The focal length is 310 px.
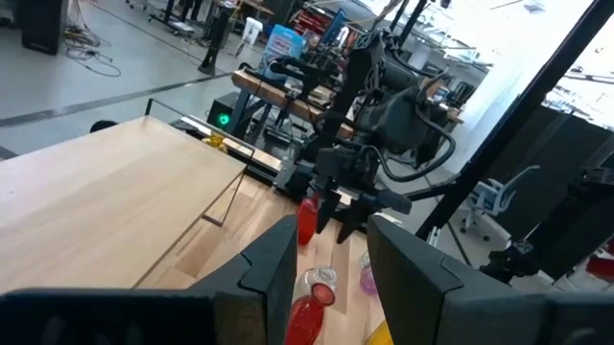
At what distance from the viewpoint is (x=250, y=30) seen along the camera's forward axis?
188.06 inches

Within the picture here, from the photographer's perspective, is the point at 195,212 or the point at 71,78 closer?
the point at 195,212

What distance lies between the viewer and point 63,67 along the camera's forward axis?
2.628m

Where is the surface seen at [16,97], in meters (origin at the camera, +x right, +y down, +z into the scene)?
(-1.915, -0.513, 2.018)

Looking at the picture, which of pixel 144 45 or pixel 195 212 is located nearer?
pixel 195 212

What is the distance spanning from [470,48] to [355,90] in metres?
5.039

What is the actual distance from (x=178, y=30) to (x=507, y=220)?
5454 mm

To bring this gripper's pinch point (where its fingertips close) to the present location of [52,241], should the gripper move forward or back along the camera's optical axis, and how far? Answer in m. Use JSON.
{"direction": "forward", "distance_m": 0.163}

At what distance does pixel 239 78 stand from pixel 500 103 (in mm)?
4533

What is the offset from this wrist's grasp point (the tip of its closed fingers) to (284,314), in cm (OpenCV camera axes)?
(-1.6, 1.6, -3.1)

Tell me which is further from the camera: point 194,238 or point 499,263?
point 499,263

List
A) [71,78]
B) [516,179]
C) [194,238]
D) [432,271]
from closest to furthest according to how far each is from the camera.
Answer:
1. [432,271]
2. [194,238]
3. [71,78]
4. [516,179]

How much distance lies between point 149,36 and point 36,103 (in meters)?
2.793

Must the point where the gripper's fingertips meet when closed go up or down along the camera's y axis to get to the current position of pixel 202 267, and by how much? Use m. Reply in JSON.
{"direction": "down", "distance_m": 0.133}

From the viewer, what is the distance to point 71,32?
3.080 metres

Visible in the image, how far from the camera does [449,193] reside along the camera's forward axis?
0.773 meters

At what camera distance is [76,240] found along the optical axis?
0.285m

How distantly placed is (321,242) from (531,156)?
155.07 inches

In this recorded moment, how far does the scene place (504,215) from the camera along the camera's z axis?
383.4cm

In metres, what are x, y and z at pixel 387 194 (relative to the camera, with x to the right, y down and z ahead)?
(0.104, 0.025, 0.413)

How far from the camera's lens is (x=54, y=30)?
8.466 feet

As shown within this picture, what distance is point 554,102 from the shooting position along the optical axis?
3712mm

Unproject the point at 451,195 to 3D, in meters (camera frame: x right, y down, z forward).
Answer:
(0.356, 0.049, 0.774)

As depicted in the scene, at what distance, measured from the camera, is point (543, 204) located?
11.874ft

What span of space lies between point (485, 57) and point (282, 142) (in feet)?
12.125

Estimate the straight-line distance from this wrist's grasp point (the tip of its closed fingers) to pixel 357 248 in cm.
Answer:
68.7

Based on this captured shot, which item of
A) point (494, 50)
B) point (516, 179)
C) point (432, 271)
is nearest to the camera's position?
point (432, 271)
